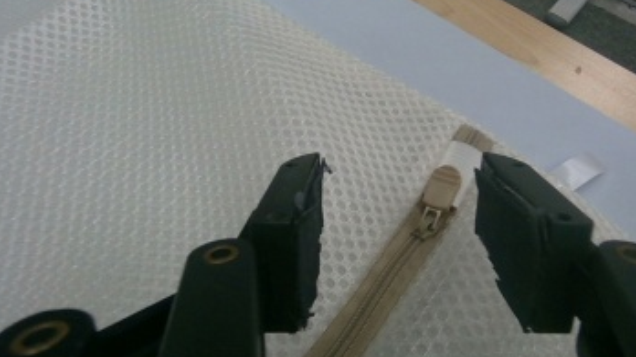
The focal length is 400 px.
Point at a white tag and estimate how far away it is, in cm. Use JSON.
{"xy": [572, 171], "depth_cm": 15.5}
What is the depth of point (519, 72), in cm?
18.0
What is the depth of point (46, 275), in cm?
11.4
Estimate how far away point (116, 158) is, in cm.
13.4
